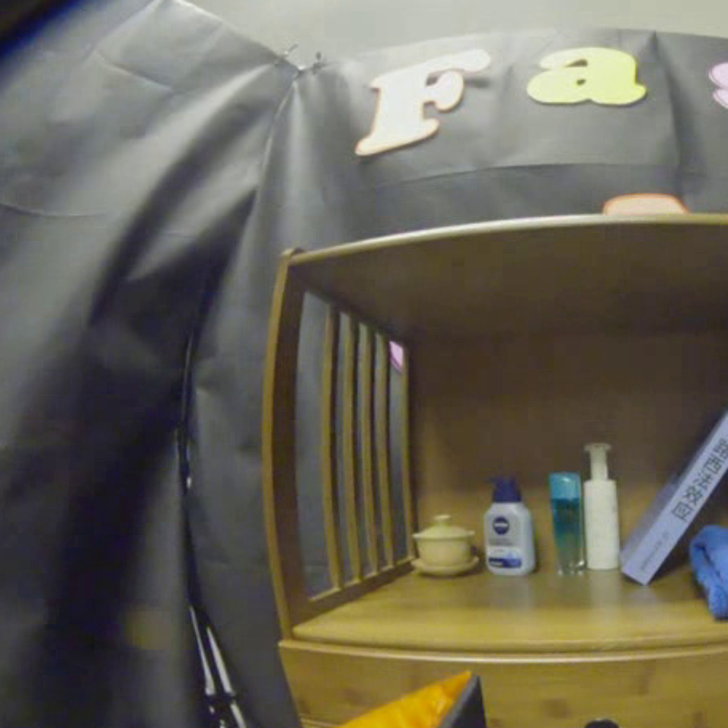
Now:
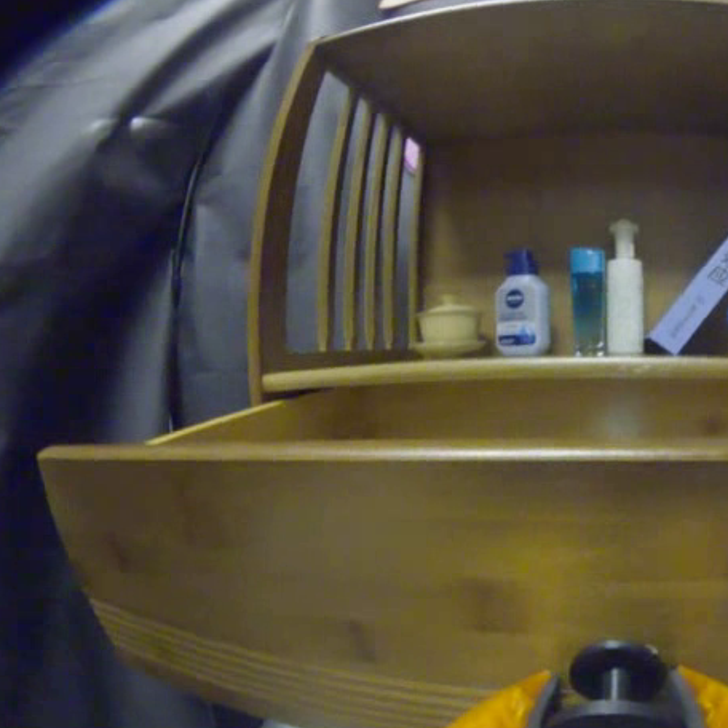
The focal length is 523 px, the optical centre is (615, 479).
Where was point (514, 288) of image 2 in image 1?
[500, 515]
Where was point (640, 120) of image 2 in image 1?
[608, 326]
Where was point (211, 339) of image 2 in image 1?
[223, 529]
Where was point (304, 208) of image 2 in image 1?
[298, 398]
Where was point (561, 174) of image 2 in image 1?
[537, 380]
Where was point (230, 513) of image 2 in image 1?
out of view
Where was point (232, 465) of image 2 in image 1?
out of view
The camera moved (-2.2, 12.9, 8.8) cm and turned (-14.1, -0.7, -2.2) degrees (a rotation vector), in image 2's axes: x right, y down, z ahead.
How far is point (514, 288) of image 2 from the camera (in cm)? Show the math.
Same point in image 1: (500, 515)
Lens distortion: too large to triangulate
Estimated depth ≈ 55.8 cm
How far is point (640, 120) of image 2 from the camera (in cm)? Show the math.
Same point in image 1: (608, 326)
Lens distortion: too large to triangulate
Estimated depth ≈ 51.7 cm
